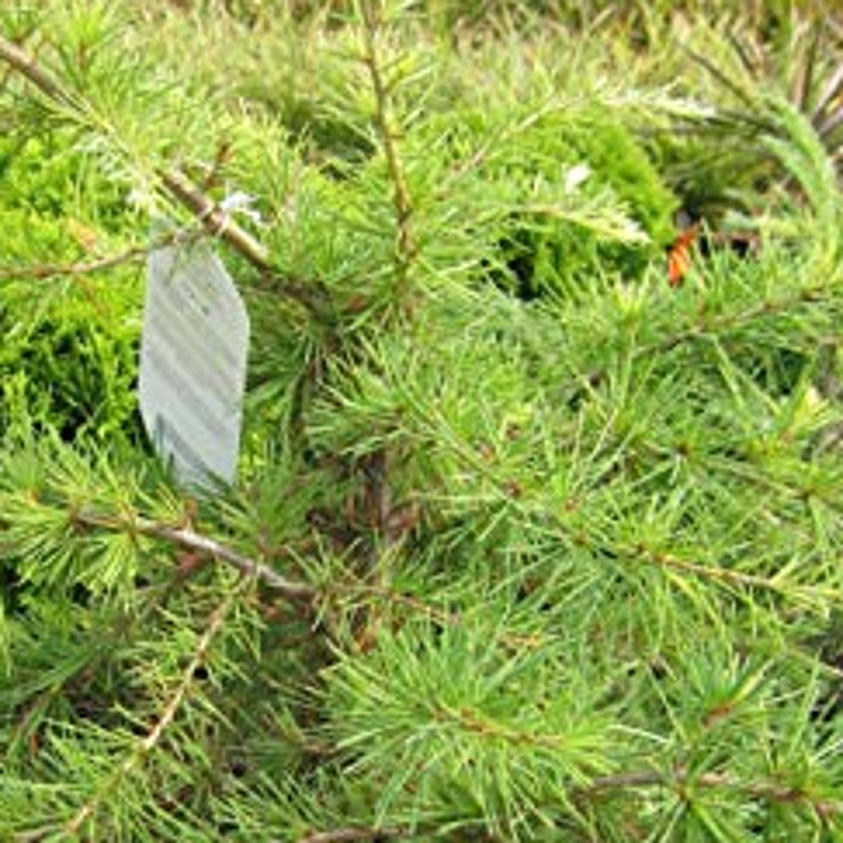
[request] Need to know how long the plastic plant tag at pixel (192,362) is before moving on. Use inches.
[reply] 4.2 in
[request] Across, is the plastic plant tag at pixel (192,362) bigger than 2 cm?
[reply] yes
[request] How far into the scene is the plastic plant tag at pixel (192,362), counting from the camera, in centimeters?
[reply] 99.2 cm
